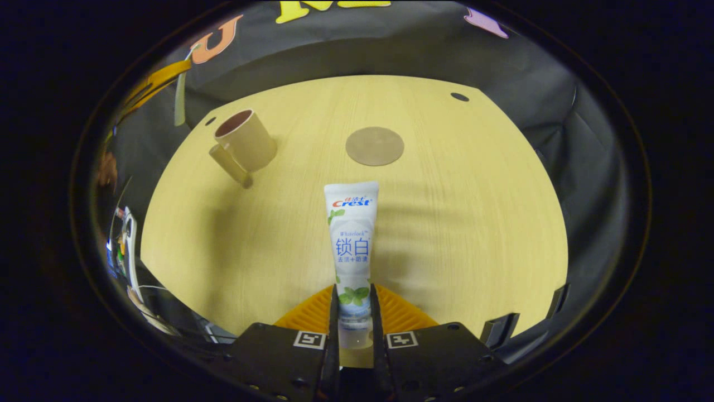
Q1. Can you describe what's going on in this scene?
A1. A black gripper with orange ribbed parts is holding a white Crest tube upright over a pale wooden table. A mug and a flat round disc sit on the table. Dark fabric surrounds the table, with some colorful letters along the top of the view.

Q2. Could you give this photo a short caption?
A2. Gripper holding a toothpaste tube

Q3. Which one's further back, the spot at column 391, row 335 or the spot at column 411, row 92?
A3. the spot at column 411, row 92

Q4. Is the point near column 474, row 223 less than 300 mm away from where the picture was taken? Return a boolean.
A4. true

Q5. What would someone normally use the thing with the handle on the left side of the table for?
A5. Drinking hot drinks like coffee or tea

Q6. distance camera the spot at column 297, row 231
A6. about 224 mm

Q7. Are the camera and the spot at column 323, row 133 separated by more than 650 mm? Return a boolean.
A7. false

